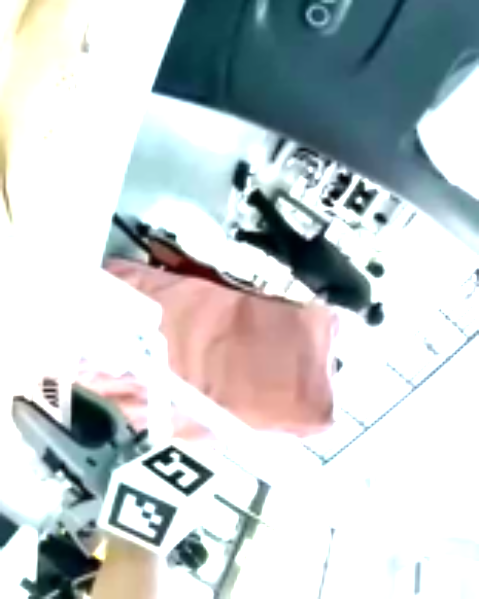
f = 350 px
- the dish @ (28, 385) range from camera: 0.28 m
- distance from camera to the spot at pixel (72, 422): 0.30 m
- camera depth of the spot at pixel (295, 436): 0.65 m
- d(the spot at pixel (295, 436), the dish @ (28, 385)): 0.52 m
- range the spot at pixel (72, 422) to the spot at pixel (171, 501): 0.14 m
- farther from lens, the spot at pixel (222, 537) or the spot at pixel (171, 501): The spot at pixel (222, 537)
